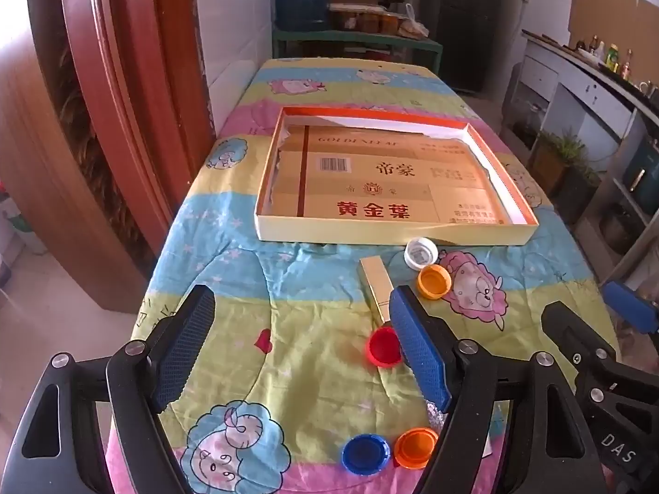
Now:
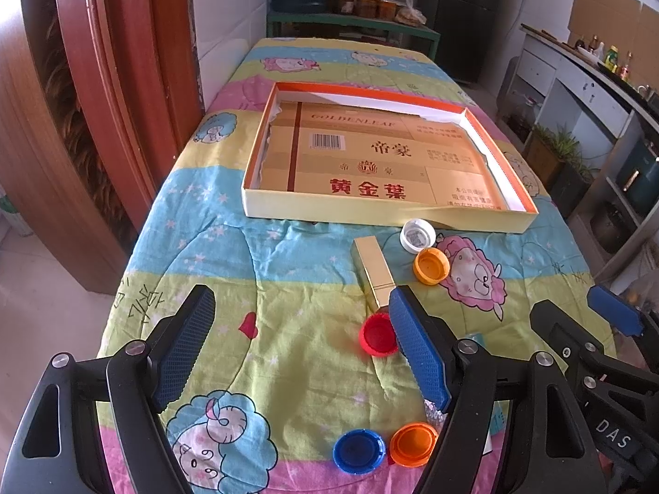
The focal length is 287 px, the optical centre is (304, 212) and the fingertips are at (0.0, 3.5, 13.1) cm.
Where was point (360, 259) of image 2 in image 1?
[366, 277]
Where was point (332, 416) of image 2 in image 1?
[341, 423]
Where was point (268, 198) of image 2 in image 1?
[279, 222]
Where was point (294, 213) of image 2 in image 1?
[304, 236]
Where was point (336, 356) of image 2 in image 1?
[344, 367]
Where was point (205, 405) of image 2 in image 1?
[223, 414]
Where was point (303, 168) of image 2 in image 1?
[312, 192]
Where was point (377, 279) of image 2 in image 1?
[382, 295]
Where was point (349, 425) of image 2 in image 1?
[357, 430]
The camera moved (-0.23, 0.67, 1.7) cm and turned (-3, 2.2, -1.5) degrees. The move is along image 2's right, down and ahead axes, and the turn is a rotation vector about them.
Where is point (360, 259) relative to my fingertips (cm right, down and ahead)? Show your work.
Match in image 1: (366, 277)
Lens distortion: small
Without the rotation = (366, 277) rotated by (3, -2.2, 1.5) degrees = (352, 262)
Parallax in x = 352 − 360 = -8 px, too small to triangulate
Depth by eye ≈ 20.9 cm
Right of the camera = (x − centre x) × depth / focal length = (360 − 304) × 20.9 / 287 = 4.1 cm
Down from the camera = (y − centre y) × depth / focal length = (259 − 212) × 20.9 / 287 = 3.4 cm
Offset = (right, down, depth) − fingertips = (4.1, 3.4, 20.9) − (0.0, 3.5, 13.1) = (4.1, -0.1, 7.8) cm
Is that point where the fingertips would close? no
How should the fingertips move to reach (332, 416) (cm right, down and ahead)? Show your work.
Match in image 1: (341, 423)
Lens distortion: too large to triangulate
Depth by eye ≈ 14.4 cm
Right of the camera ≈ 1.8 cm
Down from the camera ≈ 12.6 cm
Offset = (right, down, depth) − fingertips = (1.8, 12.6, 14.4) − (0.0, 3.5, 13.1) = (1.8, 9.1, 1.3) cm
Is that point where the fingertips would close? no
